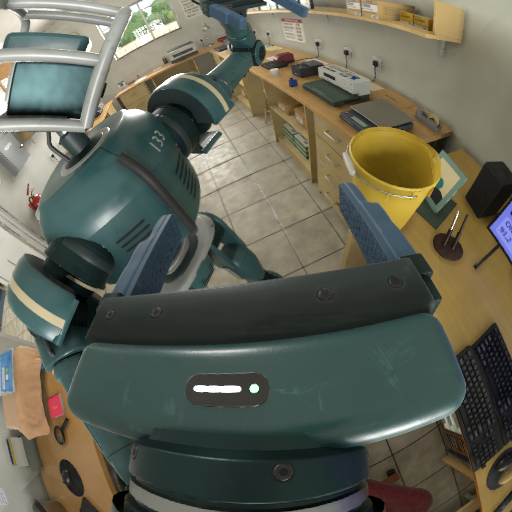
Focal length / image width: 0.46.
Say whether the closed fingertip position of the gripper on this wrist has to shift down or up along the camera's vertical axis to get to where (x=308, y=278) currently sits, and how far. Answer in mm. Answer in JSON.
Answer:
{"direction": "down", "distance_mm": 37}

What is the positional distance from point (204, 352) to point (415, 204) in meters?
0.683

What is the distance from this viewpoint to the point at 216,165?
2.223 meters

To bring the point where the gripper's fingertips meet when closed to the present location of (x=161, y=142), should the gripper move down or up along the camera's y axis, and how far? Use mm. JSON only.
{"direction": "up", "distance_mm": 134}

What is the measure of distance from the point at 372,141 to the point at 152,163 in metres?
0.669

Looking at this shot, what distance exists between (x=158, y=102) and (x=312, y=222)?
144.3cm

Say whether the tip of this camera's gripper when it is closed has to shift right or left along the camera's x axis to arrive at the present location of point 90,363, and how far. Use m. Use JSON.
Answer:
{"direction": "left", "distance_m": 0.050}

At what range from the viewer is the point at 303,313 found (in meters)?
0.057

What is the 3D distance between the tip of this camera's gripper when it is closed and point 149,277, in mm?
78

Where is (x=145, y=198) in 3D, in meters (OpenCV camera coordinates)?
(-0.145, -0.075, 0.276)

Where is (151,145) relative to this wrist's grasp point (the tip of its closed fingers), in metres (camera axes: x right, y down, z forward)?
(-0.144, -0.123, 0.126)

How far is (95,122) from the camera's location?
213.7 cm

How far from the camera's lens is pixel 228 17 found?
0.648 feet

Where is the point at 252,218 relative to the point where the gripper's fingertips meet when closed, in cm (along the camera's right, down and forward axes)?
(-2.7, -26.3, 165.5)

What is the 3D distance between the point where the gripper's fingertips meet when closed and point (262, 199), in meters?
1.775

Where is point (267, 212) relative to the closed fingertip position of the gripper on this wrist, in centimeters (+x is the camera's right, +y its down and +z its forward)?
(9.0, -30.9, 164.8)

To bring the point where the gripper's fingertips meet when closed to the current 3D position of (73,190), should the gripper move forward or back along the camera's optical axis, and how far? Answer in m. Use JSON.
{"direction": "forward", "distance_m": 0.079}

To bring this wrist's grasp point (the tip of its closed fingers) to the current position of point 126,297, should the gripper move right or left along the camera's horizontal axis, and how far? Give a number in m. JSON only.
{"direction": "left", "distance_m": 0.047}

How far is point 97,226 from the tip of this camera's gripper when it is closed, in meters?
0.229

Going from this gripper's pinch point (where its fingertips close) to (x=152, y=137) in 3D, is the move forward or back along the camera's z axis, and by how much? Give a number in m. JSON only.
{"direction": "forward", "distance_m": 0.130}
